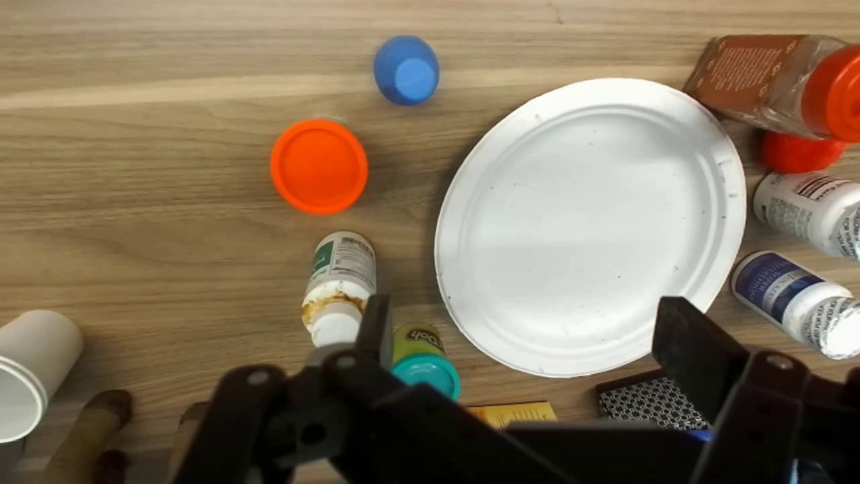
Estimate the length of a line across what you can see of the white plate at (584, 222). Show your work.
Real size ≈ 21.6 cm
Edge pixels: (455, 323), (722, 129)
Apparent size = √((722 - 455)² + (323 - 129)²) = 330 px
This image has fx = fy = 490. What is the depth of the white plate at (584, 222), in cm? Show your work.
Depth = focal length × real size / apparent size = 490 × 21.6 / 330 = 32.1 cm
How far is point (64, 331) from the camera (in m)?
0.330
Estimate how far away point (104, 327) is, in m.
0.344
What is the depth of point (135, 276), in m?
0.332
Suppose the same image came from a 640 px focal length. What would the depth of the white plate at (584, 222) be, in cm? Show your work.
Depth = focal length × real size / apparent size = 640 × 21.6 / 330 = 41.9 cm
